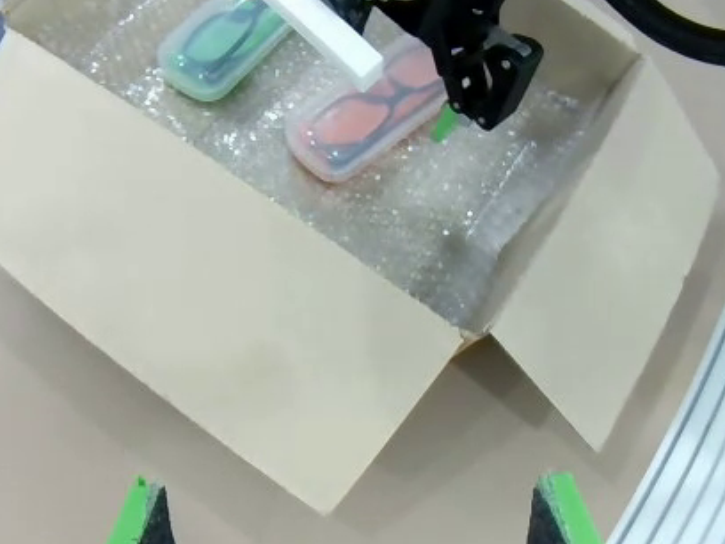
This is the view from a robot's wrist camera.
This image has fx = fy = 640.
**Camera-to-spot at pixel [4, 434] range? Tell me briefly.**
Roughly 37.0 cm from the viewpoint.

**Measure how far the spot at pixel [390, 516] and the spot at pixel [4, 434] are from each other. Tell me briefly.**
Around 26.1 cm, point to point.

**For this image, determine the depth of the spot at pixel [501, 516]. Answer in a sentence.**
It's about 40.1 cm away.

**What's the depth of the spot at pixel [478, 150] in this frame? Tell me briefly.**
Looks like 47.0 cm.

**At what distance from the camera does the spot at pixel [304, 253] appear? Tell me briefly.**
33.3 cm or so.

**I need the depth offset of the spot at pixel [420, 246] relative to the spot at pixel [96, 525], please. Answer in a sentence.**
It's 7.6 cm farther away.

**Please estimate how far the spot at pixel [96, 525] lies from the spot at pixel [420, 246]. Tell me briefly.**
roughly 28.4 cm

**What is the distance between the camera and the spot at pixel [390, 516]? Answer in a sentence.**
Its depth is about 39.2 cm.

